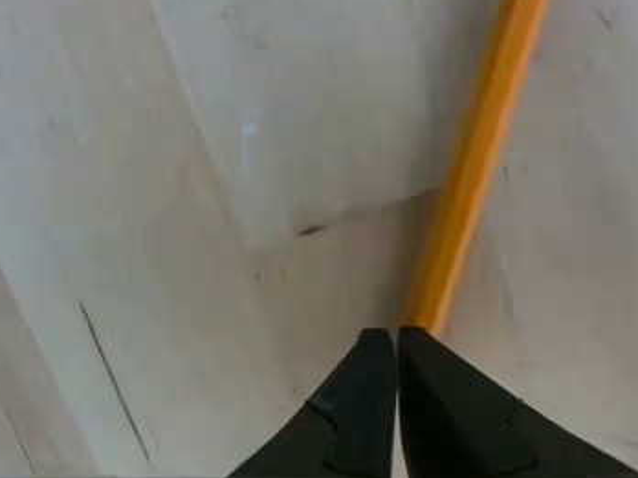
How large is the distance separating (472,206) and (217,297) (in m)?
0.049

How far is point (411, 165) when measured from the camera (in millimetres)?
105

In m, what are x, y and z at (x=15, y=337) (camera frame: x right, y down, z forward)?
(-0.057, 0.019, 0.114)

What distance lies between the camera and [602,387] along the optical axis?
109 mm

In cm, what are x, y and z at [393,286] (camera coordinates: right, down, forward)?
(1.4, 0.9, 10.8)

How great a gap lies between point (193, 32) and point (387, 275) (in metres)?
0.054

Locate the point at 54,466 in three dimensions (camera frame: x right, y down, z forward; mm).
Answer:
(-52, 45, 118)

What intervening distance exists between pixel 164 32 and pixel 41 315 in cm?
5.6

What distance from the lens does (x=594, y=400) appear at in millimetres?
109

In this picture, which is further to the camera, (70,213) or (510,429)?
(70,213)

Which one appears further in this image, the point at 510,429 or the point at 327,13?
the point at 327,13

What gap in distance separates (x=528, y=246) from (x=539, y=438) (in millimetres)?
48

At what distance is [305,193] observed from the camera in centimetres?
10.7

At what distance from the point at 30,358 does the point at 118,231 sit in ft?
0.100

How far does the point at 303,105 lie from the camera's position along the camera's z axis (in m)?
0.104

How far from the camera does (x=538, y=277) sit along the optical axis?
4.19 inches

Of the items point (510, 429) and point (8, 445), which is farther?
point (8, 445)

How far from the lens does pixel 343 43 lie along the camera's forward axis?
10.2 centimetres

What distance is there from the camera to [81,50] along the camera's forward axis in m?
0.105

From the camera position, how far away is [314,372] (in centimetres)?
11.2
